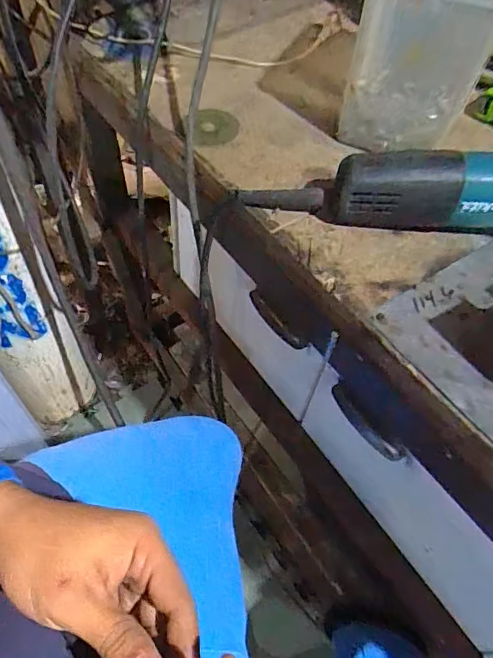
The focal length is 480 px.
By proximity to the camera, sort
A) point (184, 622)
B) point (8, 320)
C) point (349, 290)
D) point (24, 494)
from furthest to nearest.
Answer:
point (8, 320)
point (349, 290)
point (24, 494)
point (184, 622)

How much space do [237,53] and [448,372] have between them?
51.8 cm

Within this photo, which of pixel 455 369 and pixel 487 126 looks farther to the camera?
pixel 487 126

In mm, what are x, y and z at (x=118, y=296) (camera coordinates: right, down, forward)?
(-396, -92, 1438)

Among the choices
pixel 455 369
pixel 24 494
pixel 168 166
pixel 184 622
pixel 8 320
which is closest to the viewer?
pixel 184 622

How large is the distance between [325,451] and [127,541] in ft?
1.485

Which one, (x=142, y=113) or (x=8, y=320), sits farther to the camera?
(x=8, y=320)

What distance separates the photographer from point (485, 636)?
0.521 m

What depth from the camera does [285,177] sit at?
54.6 centimetres

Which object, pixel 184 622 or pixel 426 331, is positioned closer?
pixel 184 622

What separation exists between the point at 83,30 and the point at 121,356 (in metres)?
0.809

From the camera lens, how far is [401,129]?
0.570 meters

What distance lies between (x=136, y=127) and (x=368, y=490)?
55.4 cm

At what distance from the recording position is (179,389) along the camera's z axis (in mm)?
1245

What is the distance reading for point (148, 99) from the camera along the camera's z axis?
63.4 centimetres

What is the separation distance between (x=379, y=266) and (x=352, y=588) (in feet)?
2.412

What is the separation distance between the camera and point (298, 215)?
51.0 centimetres

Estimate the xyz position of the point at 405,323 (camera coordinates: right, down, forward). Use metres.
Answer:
(0.133, -0.001, 0.432)

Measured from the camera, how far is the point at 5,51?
2.527 ft

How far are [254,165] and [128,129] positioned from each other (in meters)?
0.214

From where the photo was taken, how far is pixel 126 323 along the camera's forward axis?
1409mm

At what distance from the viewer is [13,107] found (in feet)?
2.814

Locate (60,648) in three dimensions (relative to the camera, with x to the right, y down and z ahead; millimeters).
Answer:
(-125, 215, 283)
